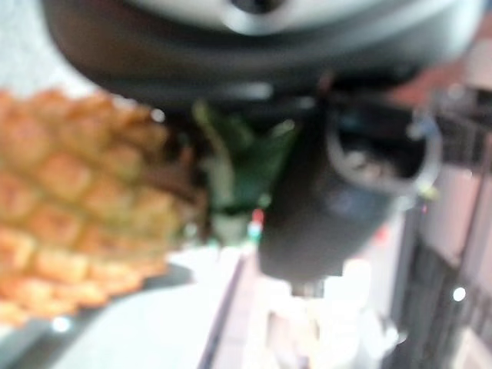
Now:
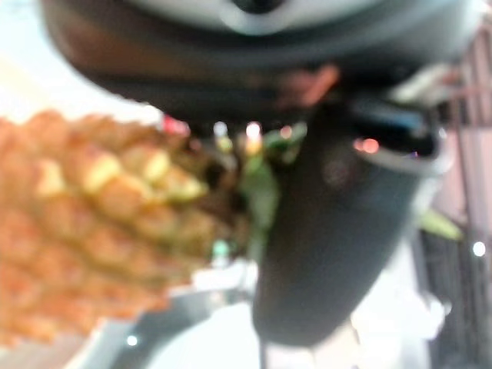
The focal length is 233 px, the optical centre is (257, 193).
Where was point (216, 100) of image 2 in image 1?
on the gripper
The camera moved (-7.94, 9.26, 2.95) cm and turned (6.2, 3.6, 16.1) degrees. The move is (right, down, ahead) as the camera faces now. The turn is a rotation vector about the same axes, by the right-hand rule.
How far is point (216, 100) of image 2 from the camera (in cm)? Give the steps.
Match in image 1: it moves with the camera, so can't triangulate
Depth ~ 6.0 cm
